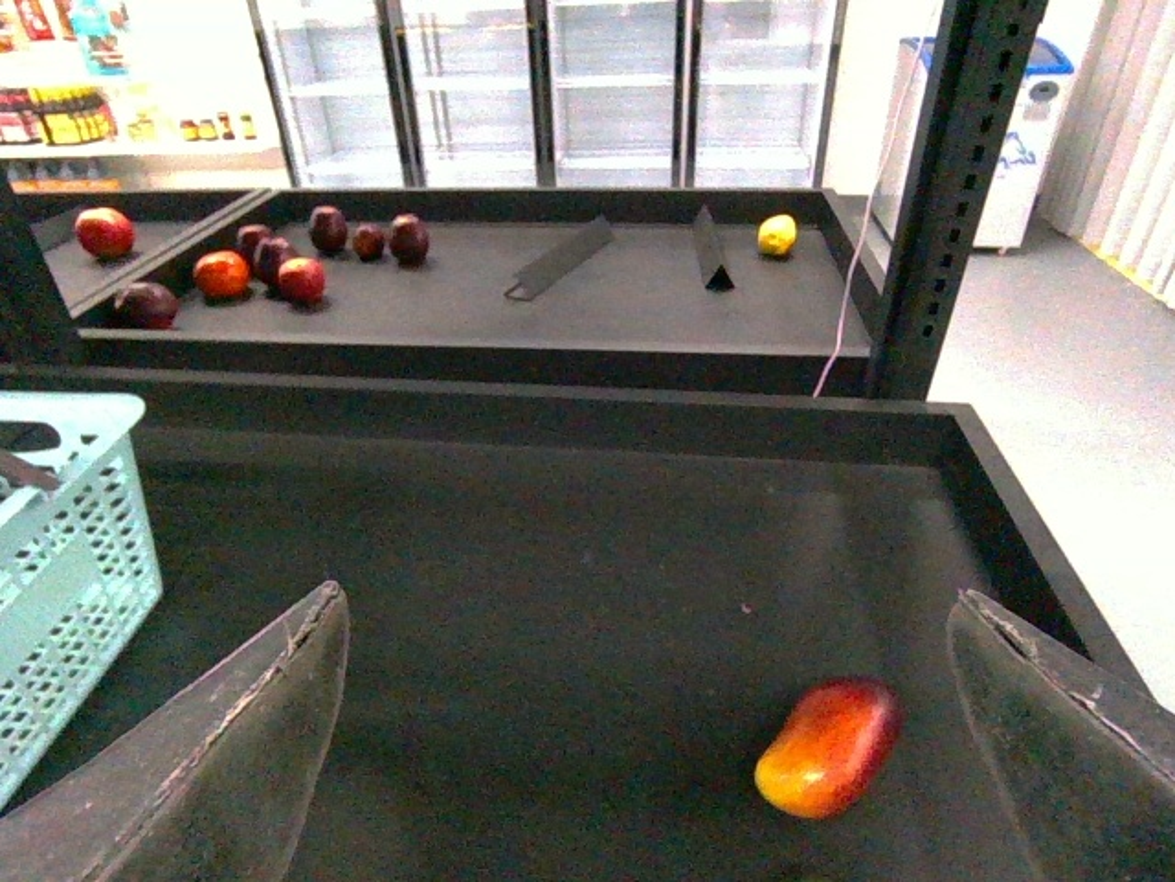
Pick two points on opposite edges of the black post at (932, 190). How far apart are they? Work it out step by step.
Actual span ≈ 7.3 cm
Endpoints: (906, 182), (983, 206)
Span in pixels = √((983 - 906)² + (206 - 182)²) = 81 px
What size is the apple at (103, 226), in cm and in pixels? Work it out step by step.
Actual span ≈ 9.3 cm
Endpoints: (100, 209), (109, 257)
Span in pixels = √((109 - 100)² + (257 - 209)²) = 49 px
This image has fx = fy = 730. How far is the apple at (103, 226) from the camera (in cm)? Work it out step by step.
Depth = focal length · actual span / span in pixels = 730 · 9.3 / 49 = 138.6 cm
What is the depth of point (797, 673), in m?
0.573
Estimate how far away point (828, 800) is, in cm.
44.9
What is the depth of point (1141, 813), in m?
0.069
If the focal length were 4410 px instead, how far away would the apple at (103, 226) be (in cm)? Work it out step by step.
Depth = focal length · actual span / span in pixels = 4410 · 9.3 / 49 = 837.0 cm
